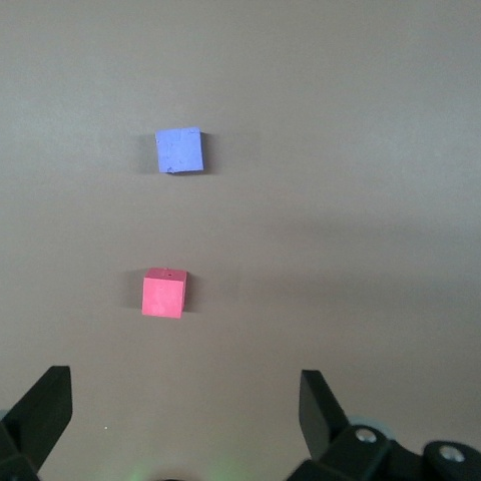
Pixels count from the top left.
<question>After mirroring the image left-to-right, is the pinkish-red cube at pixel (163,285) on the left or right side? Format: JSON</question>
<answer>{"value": "right"}</answer>
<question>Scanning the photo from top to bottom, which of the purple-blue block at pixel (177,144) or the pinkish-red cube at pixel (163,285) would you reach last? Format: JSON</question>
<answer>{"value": "the pinkish-red cube"}</answer>
